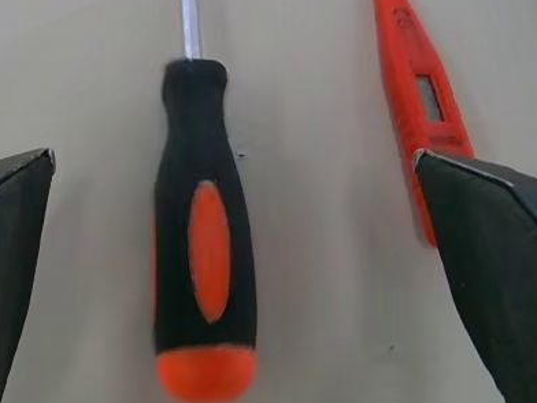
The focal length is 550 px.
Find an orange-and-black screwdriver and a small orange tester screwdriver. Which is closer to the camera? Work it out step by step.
Orange-and-black screwdriver: at (203, 258), depth ≈ 12.0 cm
Small orange tester screwdriver: at (422, 104), depth ≈ 15.7 cm
Compare the depths: 12.0 < 15.7
Answer: orange-and-black screwdriver
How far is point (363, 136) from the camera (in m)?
0.160
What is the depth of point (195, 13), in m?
0.174
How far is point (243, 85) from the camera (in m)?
0.163
